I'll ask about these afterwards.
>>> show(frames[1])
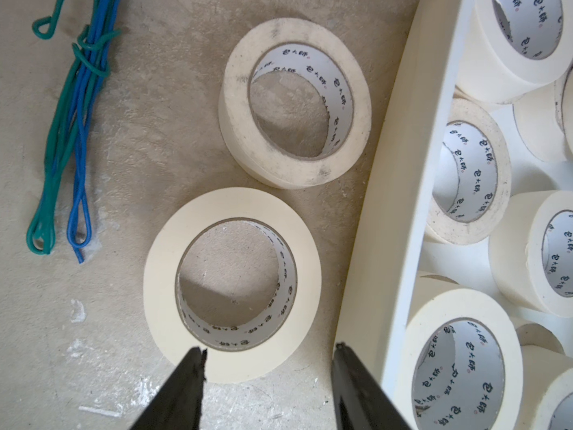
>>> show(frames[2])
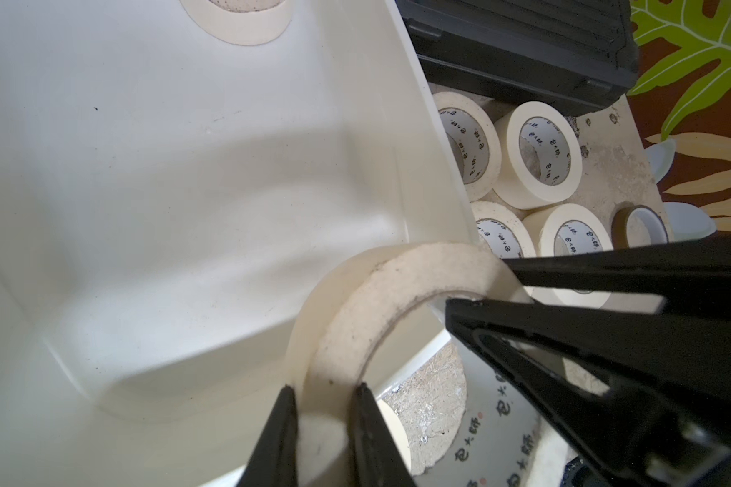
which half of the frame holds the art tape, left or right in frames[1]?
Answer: Right
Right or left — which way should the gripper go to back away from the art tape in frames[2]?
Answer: Left
